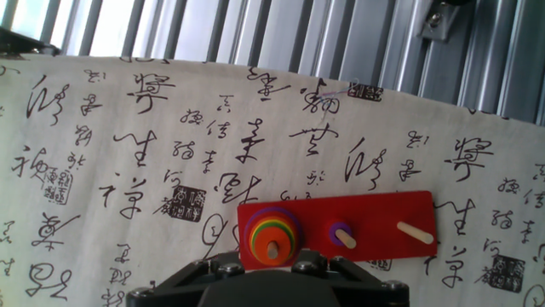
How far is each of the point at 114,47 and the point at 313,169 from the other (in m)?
0.223

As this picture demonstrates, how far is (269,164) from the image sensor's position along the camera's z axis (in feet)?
1.189

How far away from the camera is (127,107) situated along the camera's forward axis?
36.4 cm

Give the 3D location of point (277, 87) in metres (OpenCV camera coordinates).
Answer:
(0.002, -0.057, 0.352)

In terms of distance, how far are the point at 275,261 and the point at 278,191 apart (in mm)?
74

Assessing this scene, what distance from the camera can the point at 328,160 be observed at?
363mm

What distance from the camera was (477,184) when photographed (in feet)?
1.189

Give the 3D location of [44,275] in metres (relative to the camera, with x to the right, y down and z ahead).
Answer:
(-0.212, 0.115, 0.355)

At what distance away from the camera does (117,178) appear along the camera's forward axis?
1.184 feet

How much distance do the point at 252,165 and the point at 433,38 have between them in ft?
0.690

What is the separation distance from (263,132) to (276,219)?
85mm

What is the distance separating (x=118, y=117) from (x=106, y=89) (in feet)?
0.094

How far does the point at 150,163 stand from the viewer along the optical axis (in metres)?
0.362

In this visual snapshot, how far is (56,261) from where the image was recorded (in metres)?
0.356

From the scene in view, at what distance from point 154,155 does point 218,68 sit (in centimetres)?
10.2

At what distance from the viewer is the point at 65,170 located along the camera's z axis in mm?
360

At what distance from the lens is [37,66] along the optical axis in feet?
1.192

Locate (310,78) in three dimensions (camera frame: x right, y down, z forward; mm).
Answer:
(32, -65, 344)
